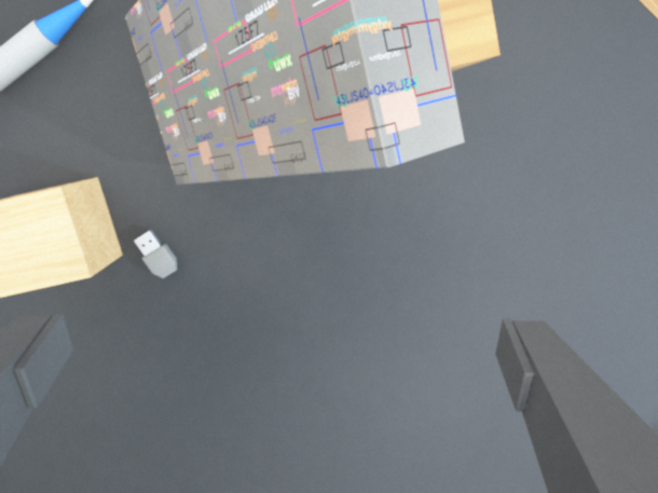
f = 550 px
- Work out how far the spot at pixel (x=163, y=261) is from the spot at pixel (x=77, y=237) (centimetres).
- 6.0 centimetres
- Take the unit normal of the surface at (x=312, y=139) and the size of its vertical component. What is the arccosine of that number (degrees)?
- 57°
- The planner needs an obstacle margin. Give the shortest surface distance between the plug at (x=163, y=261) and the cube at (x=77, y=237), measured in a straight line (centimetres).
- 1.2 centimetres
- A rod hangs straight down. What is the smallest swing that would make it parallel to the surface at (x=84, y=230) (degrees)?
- 0°
